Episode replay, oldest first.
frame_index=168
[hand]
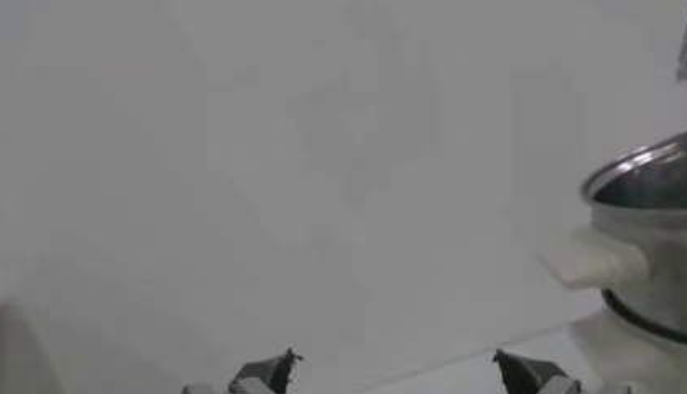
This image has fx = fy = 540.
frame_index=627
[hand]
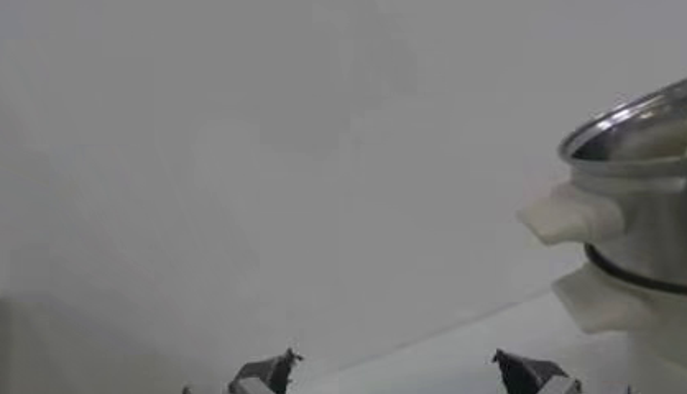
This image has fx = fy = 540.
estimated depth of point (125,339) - 0.674 m
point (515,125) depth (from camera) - 0.638 m
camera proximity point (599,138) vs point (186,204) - Point (599,138)
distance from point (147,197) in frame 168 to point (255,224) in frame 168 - 0.128 m
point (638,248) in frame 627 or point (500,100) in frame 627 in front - Point (638,248) in frame 627
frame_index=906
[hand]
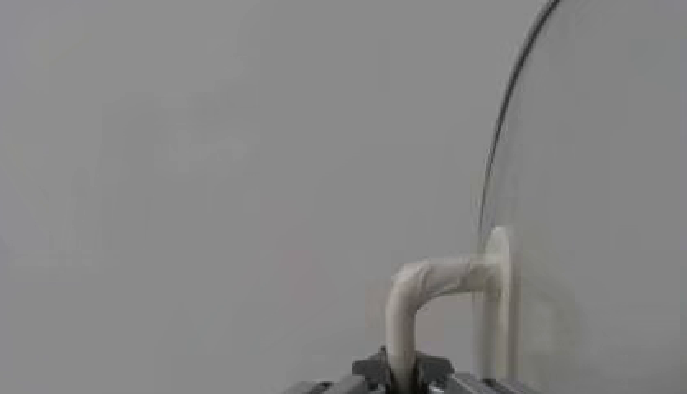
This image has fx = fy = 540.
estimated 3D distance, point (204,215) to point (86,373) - 0.247 m
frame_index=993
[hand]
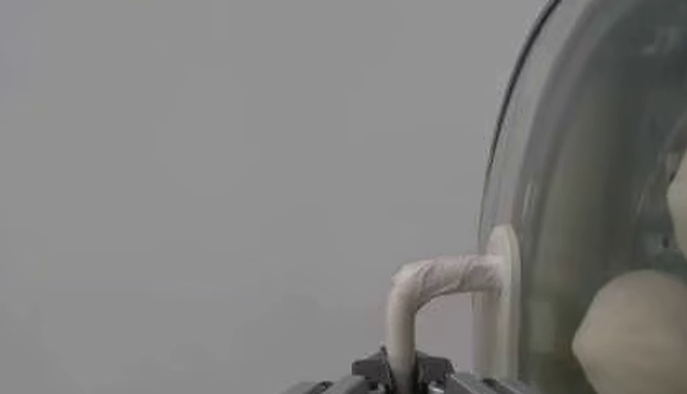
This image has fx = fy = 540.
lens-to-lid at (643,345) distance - 0.234 m
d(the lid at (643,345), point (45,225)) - 0.504 m
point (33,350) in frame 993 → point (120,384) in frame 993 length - 0.088 m
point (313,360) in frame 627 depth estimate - 0.681 m
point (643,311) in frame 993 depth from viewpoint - 0.242 m
